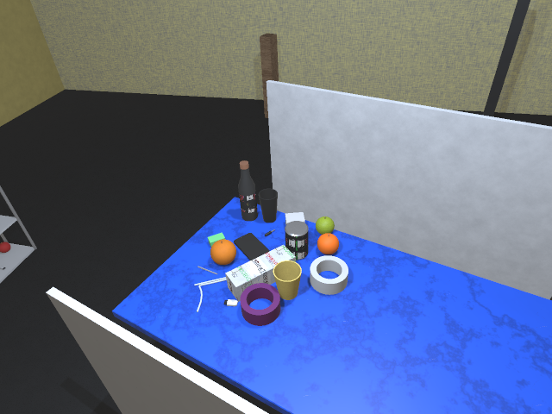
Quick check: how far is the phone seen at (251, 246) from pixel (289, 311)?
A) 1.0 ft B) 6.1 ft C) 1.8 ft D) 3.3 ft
A) 1.0 ft

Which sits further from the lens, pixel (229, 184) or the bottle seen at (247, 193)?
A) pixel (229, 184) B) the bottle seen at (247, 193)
A) pixel (229, 184)

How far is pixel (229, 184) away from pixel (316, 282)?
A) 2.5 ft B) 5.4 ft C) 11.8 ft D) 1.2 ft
B) 5.4 ft

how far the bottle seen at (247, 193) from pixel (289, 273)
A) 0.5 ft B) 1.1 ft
B) 1.1 ft

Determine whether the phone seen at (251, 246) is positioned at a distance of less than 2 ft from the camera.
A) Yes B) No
B) No

